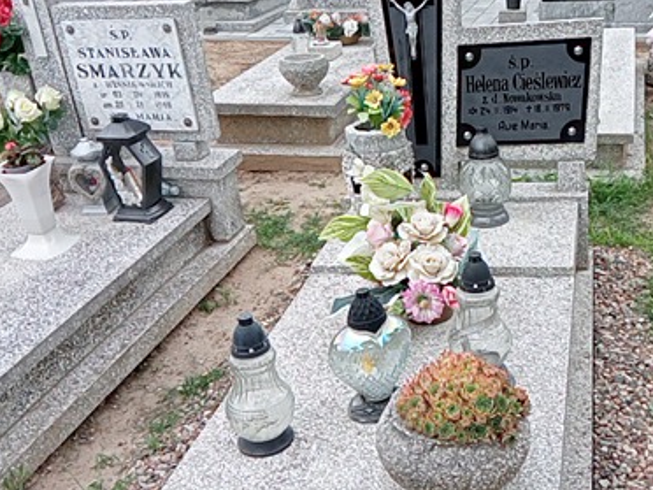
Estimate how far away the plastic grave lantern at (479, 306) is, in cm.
204.2
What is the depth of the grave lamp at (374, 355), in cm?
194.3
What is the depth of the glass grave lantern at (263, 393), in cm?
186.7
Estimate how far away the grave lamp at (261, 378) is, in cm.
186.7
